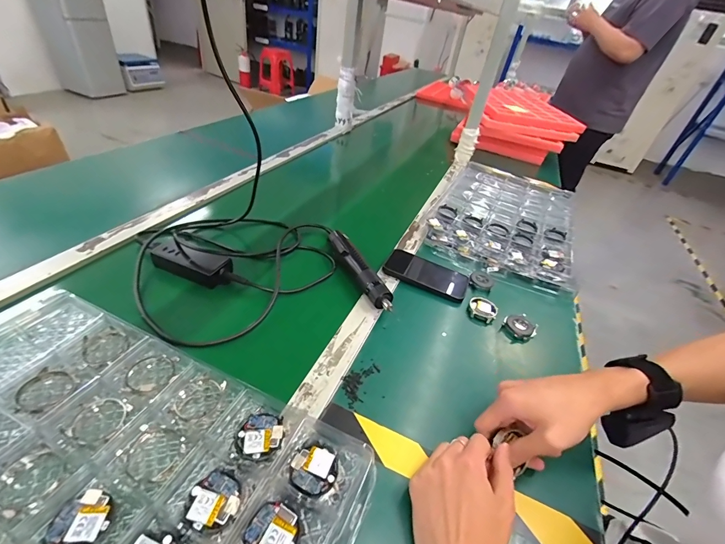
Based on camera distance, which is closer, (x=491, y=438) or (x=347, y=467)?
(x=347, y=467)

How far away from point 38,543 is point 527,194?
1.025 meters

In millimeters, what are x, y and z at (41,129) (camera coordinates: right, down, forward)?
(-1866, -830, 1989)

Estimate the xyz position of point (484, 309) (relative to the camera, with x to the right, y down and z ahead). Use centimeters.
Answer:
(20.0, 6.2, 56.2)

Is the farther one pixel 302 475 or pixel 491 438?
pixel 491 438

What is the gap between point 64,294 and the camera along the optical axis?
16.85 inches

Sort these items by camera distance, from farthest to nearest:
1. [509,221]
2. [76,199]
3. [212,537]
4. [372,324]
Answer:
[76,199]
[509,221]
[372,324]
[212,537]

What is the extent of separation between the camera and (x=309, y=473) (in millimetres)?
306

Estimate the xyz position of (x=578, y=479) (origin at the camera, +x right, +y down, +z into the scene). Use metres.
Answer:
(0.236, 0.226, 0.374)

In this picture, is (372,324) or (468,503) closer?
(468,503)

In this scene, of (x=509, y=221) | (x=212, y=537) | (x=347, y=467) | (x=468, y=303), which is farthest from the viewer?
(x=509, y=221)

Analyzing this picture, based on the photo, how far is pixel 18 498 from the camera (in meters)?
0.278

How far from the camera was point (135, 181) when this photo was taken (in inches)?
43.84

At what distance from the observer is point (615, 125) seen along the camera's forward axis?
160.8 centimetres

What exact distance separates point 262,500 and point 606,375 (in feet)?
1.171

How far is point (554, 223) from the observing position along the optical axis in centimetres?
80.2

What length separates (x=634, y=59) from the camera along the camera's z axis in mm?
1445

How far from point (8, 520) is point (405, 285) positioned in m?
0.504

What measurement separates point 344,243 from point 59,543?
1.564 ft

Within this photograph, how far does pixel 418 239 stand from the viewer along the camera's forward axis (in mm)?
704

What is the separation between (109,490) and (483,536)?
310 mm

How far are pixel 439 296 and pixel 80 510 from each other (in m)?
0.487

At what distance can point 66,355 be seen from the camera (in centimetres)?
37.5
